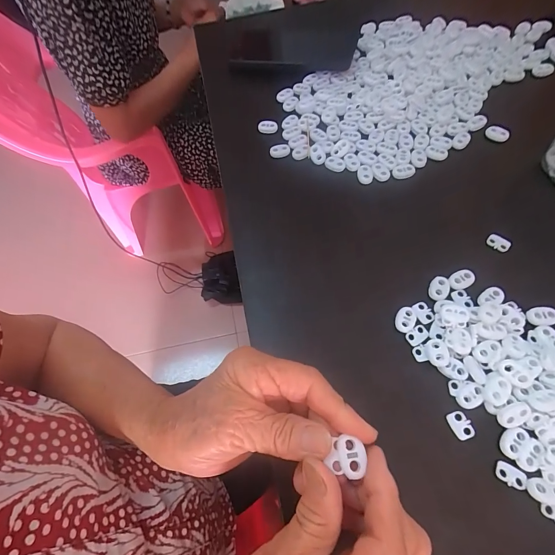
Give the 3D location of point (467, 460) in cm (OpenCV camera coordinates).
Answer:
(13.3, 12.9, 22.8)

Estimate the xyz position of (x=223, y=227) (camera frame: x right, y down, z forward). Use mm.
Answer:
(-208, -183, 1208)

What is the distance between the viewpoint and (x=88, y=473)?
207 mm

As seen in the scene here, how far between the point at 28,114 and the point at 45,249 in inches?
50.55

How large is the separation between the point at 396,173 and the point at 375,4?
0.353 m

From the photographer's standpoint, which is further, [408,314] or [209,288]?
[209,288]

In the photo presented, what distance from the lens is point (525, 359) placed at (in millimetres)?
250

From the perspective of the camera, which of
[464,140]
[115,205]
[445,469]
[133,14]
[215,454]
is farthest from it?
[115,205]

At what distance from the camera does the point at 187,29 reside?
857 mm

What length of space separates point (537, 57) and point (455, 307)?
0.373m

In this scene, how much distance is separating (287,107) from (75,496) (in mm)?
428

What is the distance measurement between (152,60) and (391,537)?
3.245 ft

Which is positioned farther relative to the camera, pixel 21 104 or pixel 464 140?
pixel 21 104

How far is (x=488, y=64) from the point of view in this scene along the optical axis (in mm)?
421

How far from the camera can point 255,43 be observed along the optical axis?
0.498 m

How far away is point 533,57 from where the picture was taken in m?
0.423

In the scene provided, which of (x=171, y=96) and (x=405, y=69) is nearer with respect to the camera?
(x=405, y=69)

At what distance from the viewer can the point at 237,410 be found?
17.3 cm

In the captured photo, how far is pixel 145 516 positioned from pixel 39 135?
978 mm

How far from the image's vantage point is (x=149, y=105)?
30.84 inches

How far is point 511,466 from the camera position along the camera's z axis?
0.734ft

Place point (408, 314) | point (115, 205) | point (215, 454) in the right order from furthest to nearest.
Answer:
point (115, 205)
point (408, 314)
point (215, 454)

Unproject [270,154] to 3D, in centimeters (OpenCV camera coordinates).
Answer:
(-0.9, -13.8, 37.1)
